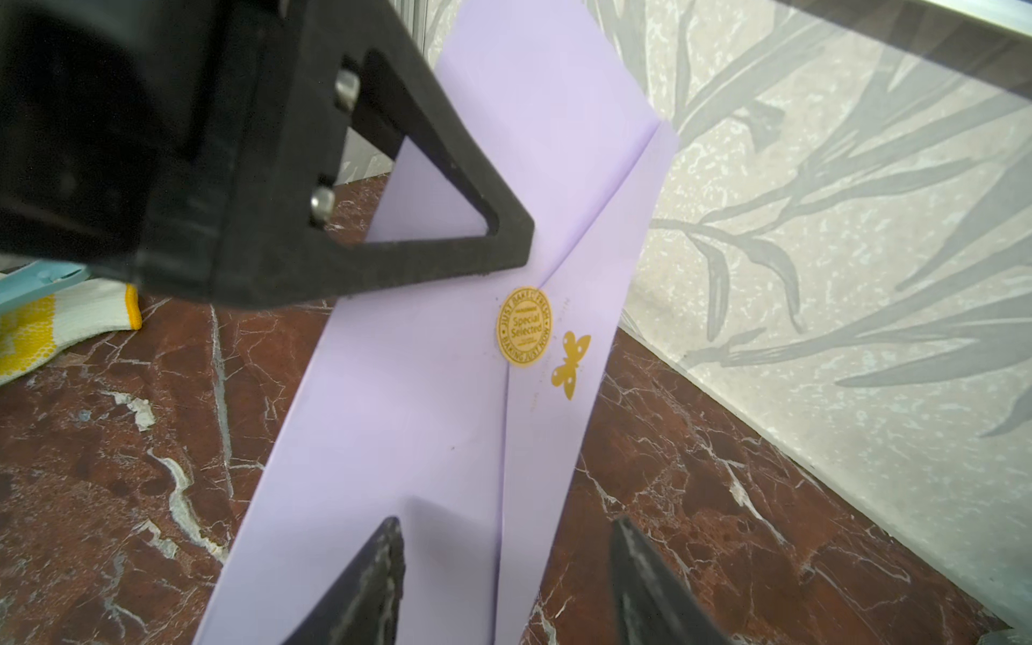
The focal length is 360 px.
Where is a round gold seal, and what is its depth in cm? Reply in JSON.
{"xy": [524, 316], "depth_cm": 12.3}
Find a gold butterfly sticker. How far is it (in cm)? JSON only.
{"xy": [564, 377], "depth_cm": 13.8}
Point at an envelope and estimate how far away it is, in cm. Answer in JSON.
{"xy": [428, 433], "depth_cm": 10.6}
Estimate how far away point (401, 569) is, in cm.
9.1
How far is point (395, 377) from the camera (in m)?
0.099
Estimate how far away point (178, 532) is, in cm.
26.0
